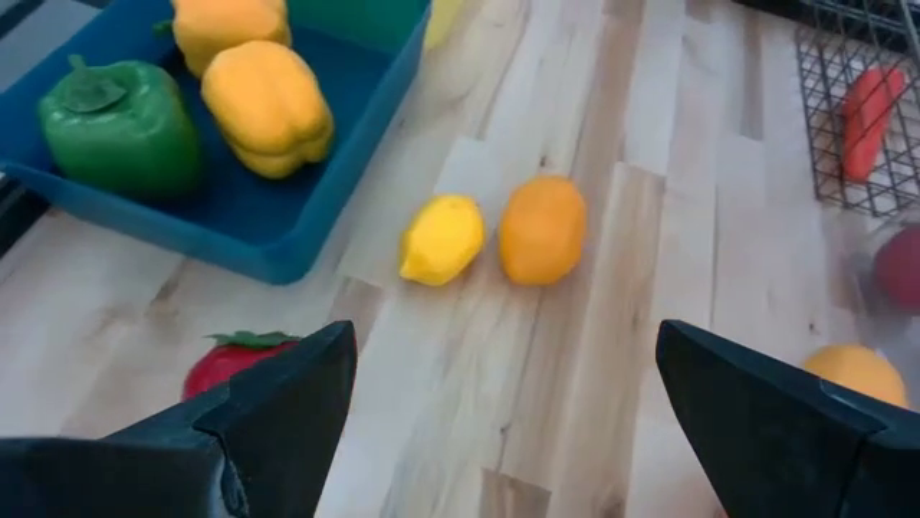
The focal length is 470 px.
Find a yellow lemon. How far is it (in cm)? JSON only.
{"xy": [446, 232], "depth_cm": 28.3}
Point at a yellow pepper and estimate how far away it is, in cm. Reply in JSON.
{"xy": [260, 87], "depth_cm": 28.1}
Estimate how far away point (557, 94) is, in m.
0.415
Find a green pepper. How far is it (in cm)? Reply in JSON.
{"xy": [117, 123], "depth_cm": 24.7}
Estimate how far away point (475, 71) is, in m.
0.415
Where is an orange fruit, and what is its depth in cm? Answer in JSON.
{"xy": [544, 217], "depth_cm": 28.9}
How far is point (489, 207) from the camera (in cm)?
34.8
